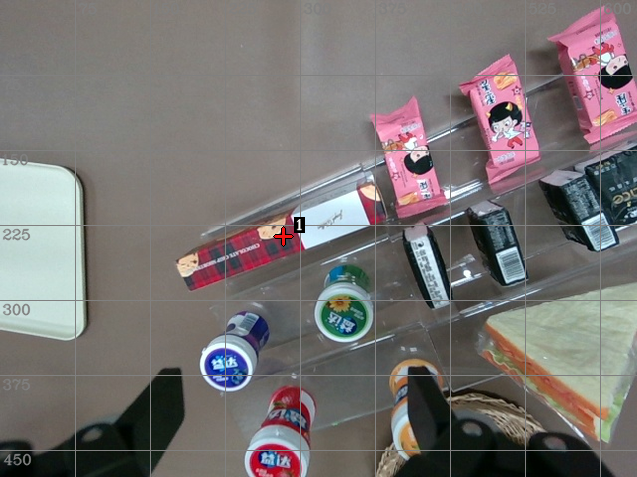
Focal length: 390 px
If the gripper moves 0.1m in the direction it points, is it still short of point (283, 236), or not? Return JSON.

{"value": true}

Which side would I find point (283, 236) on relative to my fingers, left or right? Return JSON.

{"value": "left"}

